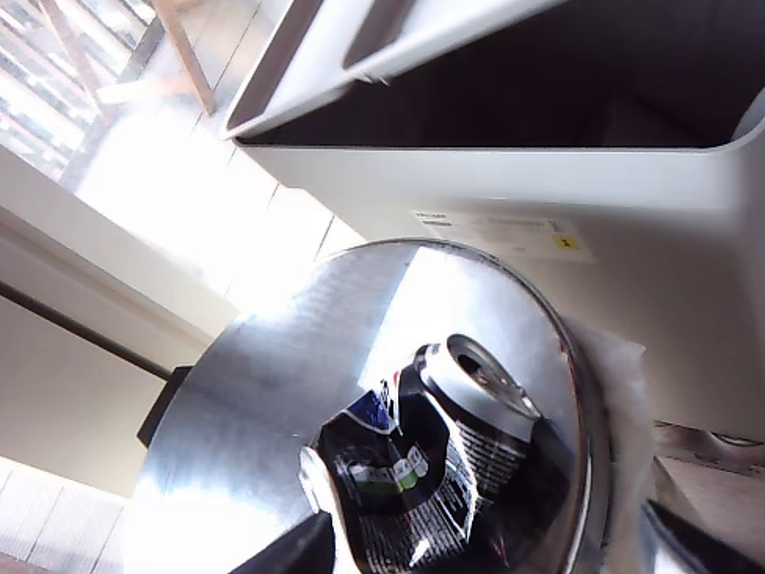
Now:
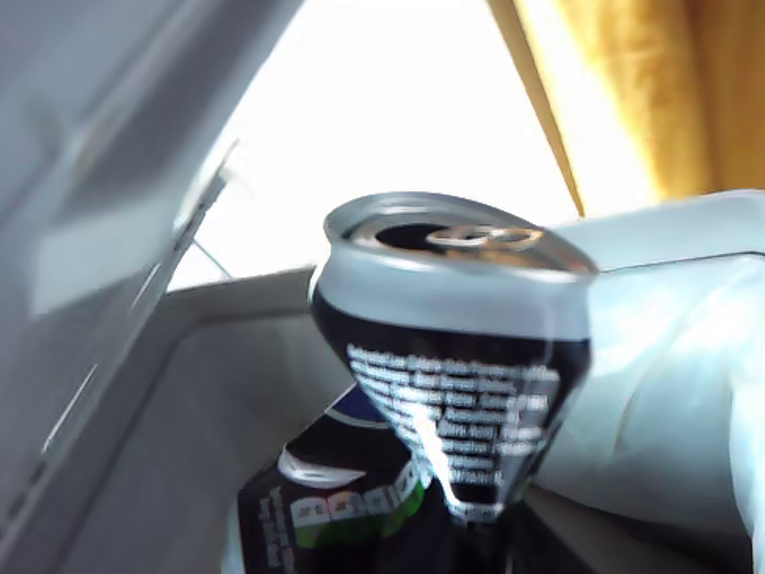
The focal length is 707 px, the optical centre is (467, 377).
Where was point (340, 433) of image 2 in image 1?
moved
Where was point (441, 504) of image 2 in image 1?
moved
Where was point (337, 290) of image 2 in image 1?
moved
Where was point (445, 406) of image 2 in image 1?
moved
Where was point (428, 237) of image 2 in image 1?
moved
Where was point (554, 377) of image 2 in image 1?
moved
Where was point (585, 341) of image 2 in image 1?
moved
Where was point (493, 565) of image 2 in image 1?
moved
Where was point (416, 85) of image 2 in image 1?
out of view
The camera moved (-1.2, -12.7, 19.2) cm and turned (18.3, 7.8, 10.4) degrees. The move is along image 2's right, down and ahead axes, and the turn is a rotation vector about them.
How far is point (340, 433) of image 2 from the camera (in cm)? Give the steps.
Same point in image 1: it moved, so can't triangulate
Estimated depth ≈ 15.8 cm
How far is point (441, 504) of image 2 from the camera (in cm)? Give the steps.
Same point in image 1: it moved, so can't triangulate
Estimated depth ≈ 12.4 cm
